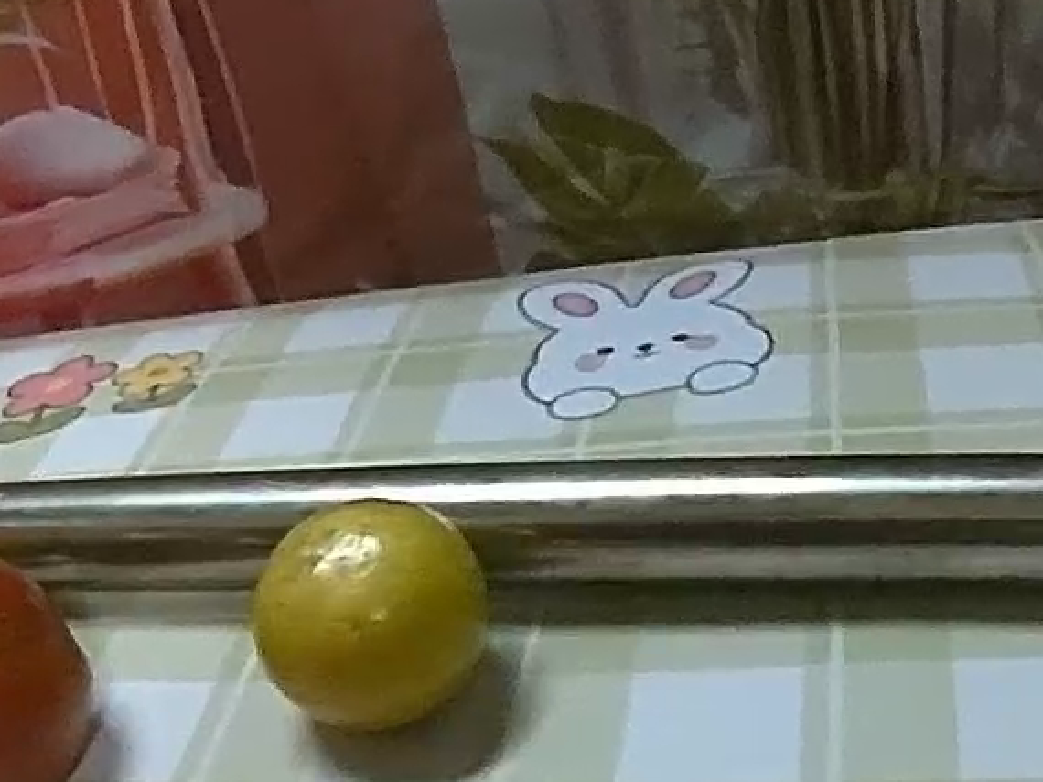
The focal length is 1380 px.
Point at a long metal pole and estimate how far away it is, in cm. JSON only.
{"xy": [668, 517], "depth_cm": 29.7}
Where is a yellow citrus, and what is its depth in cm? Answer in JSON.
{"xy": [374, 599], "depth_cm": 27.3}
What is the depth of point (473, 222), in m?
0.68
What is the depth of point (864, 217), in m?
0.64
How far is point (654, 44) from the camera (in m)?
0.60
